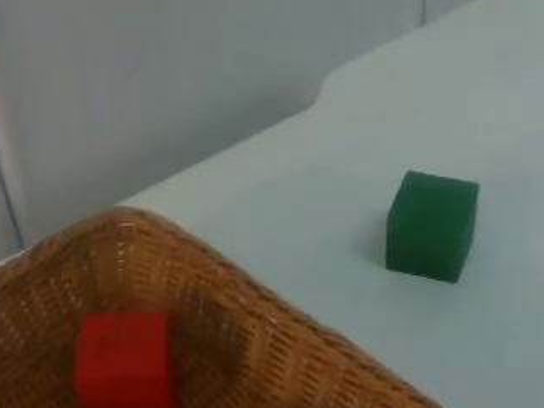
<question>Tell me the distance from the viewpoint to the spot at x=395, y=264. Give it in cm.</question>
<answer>68.0cm</answer>
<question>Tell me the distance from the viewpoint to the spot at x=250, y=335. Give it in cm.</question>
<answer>59.2cm</answer>
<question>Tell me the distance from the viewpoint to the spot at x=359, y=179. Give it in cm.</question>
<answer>76.4cm</answer>
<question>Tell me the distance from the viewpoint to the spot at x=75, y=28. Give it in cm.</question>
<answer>69.2cm</answer>
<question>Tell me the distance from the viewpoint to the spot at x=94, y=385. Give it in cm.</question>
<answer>54.9cm</answer>
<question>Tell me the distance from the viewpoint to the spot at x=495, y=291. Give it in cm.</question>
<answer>66.9cm</answer>
